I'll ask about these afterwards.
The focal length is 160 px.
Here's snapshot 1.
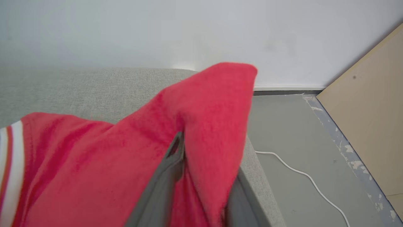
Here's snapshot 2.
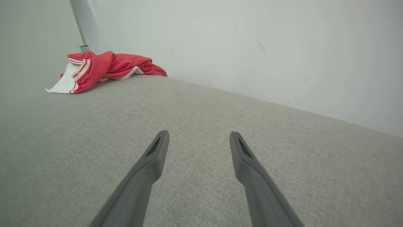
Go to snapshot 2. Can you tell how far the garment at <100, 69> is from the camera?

about 0.381 m

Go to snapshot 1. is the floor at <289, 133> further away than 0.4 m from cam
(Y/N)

Y

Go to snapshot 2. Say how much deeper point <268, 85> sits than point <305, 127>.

about 0.333 m

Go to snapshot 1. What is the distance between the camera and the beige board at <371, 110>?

about 0.677 m

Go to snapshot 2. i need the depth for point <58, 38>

about 0.881 m

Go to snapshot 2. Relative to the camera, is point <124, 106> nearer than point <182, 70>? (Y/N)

Y

